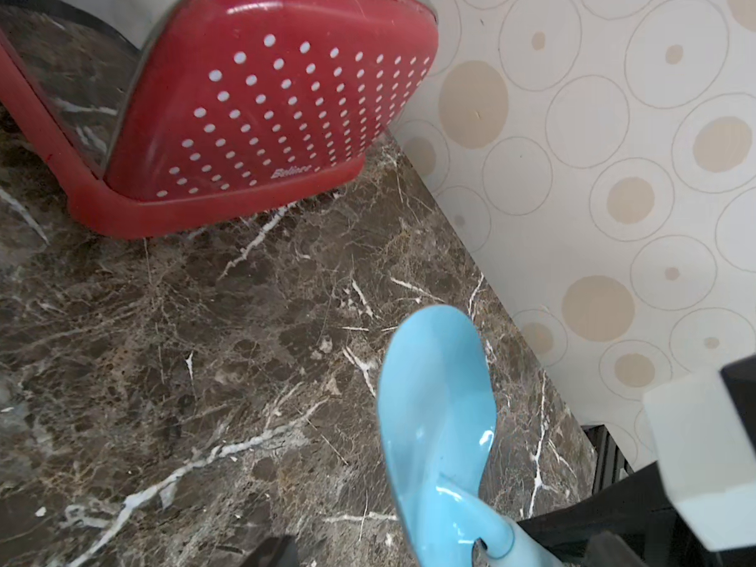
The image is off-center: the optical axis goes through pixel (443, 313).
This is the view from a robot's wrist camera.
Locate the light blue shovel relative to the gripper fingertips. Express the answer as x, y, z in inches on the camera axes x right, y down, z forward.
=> -0.1, 0.0, 1.4
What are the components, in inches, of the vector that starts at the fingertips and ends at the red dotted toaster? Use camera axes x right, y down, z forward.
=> -3.3, -7.3, 5.3
